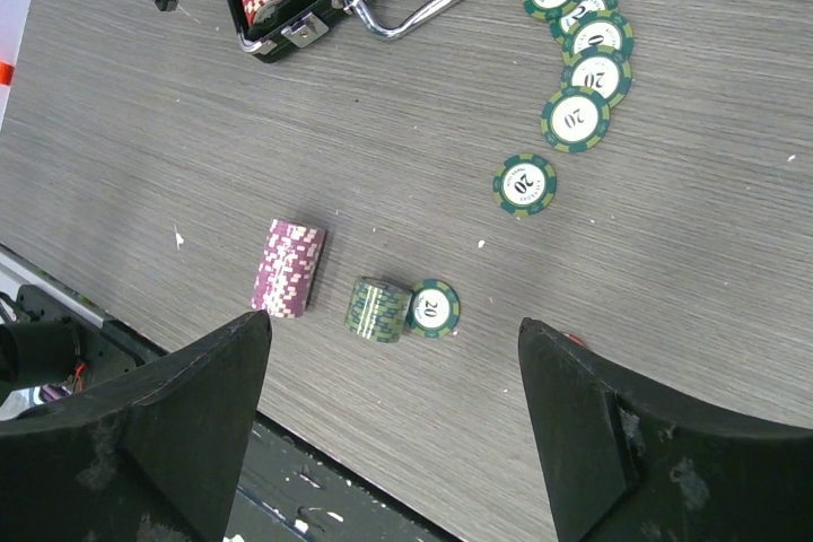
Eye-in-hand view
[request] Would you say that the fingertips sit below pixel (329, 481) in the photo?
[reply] nope
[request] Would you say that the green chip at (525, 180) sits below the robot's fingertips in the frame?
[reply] nope
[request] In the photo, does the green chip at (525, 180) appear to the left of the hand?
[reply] nope
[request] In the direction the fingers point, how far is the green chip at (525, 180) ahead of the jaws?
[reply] 0.162 m
